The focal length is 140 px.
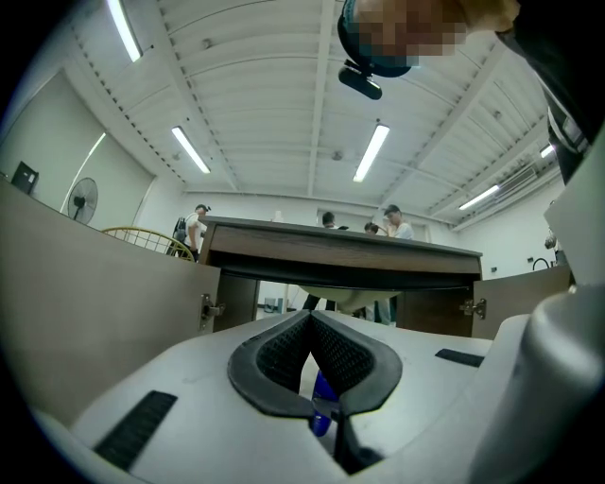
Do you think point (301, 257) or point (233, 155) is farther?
point (233, 155)

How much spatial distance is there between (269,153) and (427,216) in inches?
169.55

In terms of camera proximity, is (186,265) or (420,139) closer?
(186,265)

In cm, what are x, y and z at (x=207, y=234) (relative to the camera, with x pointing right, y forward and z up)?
(-16.7, 21.9, 1.0)

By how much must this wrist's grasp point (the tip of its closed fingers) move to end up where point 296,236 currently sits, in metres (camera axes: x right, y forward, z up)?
(-0.021, 0.122, 0.060)

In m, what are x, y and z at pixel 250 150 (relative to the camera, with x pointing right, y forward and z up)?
(-1.022, 2.334, 1.695)

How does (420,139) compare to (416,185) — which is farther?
(416,185)

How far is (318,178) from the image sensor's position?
2.943m

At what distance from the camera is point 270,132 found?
1965 mm

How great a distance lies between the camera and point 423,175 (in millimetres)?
2240

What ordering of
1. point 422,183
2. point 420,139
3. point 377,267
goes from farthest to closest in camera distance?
point 422,183, point 420,139, point 377,267

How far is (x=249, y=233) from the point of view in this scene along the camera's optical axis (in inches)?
8.91

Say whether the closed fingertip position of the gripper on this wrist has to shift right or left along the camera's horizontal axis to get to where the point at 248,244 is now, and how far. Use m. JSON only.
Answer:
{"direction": "left", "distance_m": 0.099}

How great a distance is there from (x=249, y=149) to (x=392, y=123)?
2.438 metres

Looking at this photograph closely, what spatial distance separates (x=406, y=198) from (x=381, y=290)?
3905 millimetres

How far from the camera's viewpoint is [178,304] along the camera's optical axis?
0.127m

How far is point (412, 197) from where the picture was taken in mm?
2958

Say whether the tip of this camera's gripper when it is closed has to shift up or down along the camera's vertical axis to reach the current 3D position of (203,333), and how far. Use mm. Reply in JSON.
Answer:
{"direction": "down", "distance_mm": 85}

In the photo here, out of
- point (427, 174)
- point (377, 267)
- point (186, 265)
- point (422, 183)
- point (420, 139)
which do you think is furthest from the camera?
point (422, 183)

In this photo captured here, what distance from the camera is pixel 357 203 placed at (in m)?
3.316

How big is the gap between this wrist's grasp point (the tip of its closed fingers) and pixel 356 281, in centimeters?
14.9

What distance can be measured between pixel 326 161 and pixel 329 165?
5.04 inches

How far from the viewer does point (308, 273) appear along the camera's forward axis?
231 mm

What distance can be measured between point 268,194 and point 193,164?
6.552ft

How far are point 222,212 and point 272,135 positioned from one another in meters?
2.281

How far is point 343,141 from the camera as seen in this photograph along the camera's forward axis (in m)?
1.998

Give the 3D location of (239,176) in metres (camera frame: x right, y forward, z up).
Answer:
(-1.537, 3.057, 1.533)
